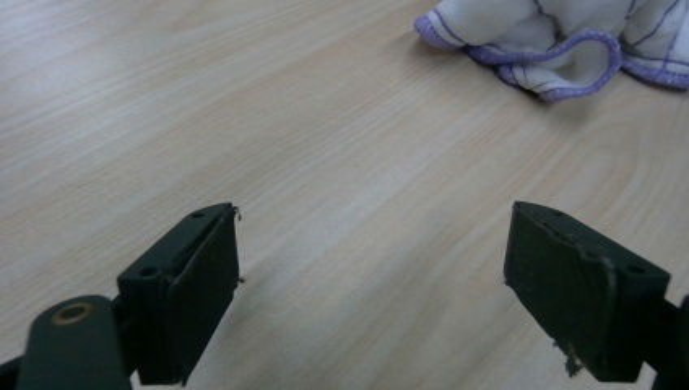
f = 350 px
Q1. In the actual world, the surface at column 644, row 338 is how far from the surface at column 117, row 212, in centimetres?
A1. 14.4 cm

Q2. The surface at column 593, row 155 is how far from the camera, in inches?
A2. 6.1 in

